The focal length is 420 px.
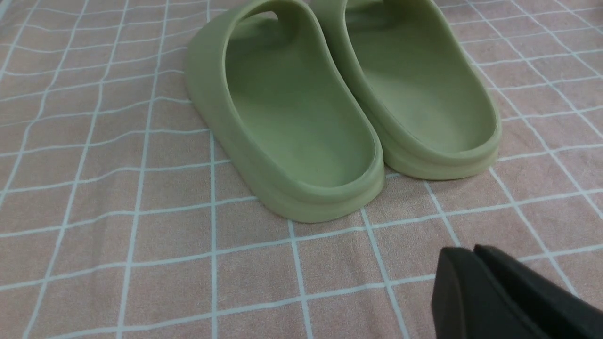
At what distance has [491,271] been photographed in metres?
0.101

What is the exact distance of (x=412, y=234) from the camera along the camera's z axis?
262mm

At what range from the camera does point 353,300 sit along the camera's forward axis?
0.234 m

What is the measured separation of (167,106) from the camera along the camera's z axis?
35.7 cm

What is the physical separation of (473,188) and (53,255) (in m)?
0.270

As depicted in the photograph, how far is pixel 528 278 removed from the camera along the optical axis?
0.099m

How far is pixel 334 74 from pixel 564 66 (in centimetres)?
22.2

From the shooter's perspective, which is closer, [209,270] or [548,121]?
[209,270]

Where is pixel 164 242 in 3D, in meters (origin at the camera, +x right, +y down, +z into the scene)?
(-0.086, 0.042, 0.264)

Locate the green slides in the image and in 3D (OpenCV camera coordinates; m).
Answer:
(338, 103), at (0.025, -0.051, 0.303)

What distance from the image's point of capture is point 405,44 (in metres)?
0.356

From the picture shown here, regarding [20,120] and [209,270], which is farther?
[20,120]

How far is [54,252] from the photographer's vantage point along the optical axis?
0.860 ft

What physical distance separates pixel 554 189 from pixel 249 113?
8.58 inches

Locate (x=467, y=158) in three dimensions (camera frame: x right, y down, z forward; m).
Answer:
(0.105, -0.011, 0.274)

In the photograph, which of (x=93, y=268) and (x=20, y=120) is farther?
(x=20, y=120)

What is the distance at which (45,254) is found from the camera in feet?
0.857

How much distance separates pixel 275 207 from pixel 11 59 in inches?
12.93
